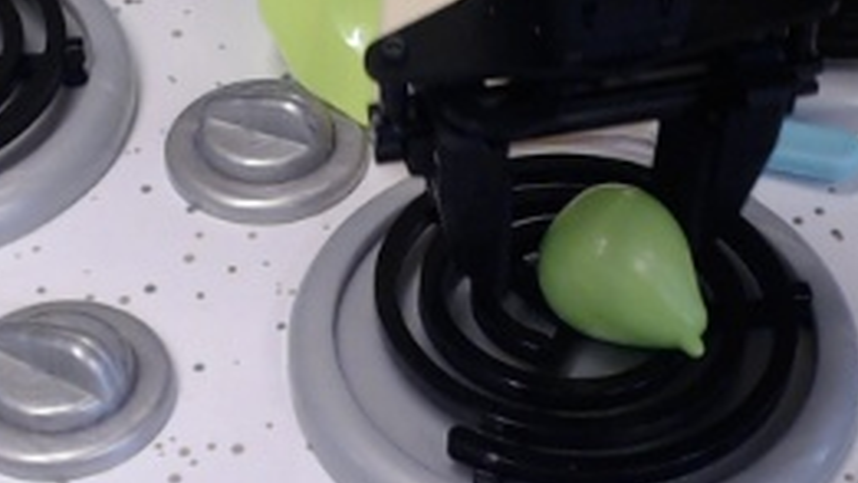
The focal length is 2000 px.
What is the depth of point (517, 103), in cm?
42.6
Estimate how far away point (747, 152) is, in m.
0.439
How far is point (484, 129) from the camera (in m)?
0.420
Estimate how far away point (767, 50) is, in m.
0.429
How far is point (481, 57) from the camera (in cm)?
40.9
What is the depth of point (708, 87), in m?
0.434
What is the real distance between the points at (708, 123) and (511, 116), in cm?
5.3
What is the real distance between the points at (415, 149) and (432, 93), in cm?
1.5
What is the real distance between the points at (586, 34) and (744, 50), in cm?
4.3
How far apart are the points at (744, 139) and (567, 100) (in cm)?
4.1
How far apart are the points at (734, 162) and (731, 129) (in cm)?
1.1
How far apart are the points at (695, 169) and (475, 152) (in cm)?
6.8
